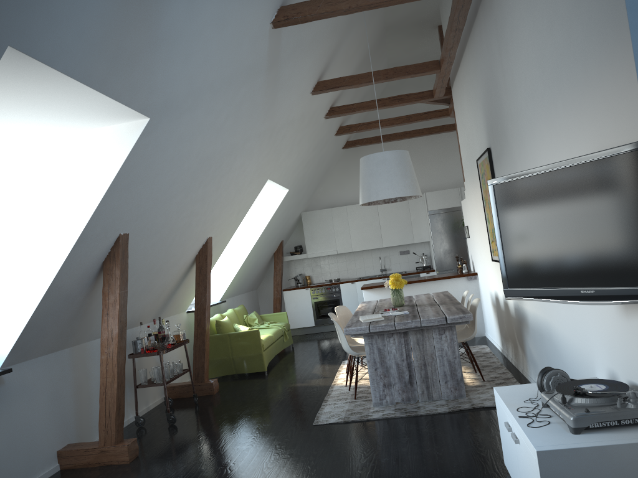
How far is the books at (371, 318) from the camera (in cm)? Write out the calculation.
Edge pixels: (359, 319), (383, 316)
Real size ~ 23.2 cm
Size in pixels = sqrt((383 - 359)**2 + (319 - 316)**2) = 24 px
Focal length ~ 550 px
Distance = focal length * real size / size in pixels = 550 * 23.2 / 24 = 531.7 cm
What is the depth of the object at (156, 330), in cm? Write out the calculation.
Edge pixels: (155, 318), (155, 341)
Real size ~ 24.9 cm
Size in pixels = 341 - 318 = 23 px
Distance = focal length * real size / size in pixels = 550 * 24.9 / 23 = 595.4 cm
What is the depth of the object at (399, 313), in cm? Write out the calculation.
Edge pixels: (388, 314), (409, 311)
Real size ~ 20.3 cm
Size in pixels = sqrt((409 - 388)**2 + (314 - 311)**2) = 21 px
Distance = focal length * real size / size in pixels = 550 * 20.3 / 21 = 531.7 cm
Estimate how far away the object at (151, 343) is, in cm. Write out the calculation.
Edge pixels: (150, 332), (152, 352)
Real size ~ 20.2 cm
Size in pixels = sqrt((152 - 150)**2 + (352 - 332)**2) = 20 px
Distance = focal length * real size / size in pixels = 550 * 20.2 / 20 = 555.5 cm
